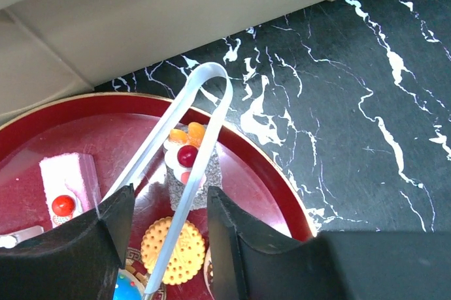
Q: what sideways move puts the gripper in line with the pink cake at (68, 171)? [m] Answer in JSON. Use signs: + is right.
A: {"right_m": -0.069}
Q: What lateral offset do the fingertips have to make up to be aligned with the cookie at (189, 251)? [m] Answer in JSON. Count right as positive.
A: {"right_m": 0.012}
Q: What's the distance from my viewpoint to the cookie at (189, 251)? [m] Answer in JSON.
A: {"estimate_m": 0.209}
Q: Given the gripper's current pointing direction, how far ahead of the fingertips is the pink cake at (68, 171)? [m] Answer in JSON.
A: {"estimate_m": 0.034}
